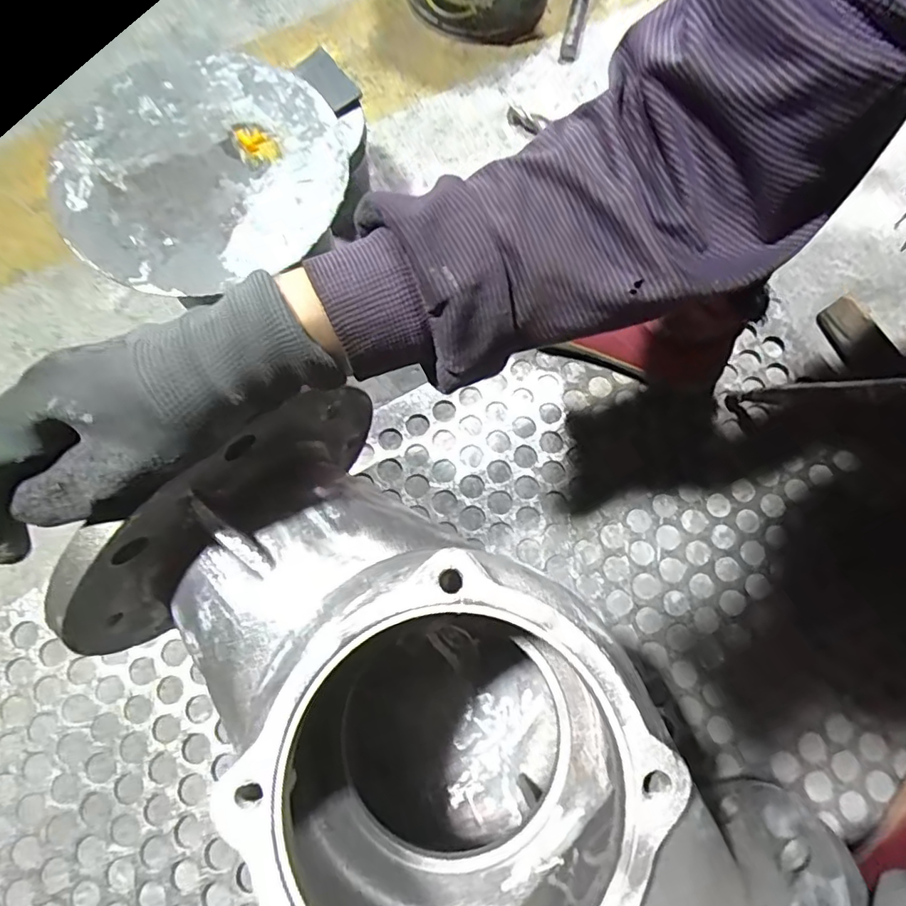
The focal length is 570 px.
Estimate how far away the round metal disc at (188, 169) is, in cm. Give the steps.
Edges: (47, 181), (369, 181)
Physical size ≈ 17.5 cm
Size in the image = 369 − 47 = 322 px
Distance = focal length × physical size / size in the image = 570 × 17.5 / 322 = 31.0 cm
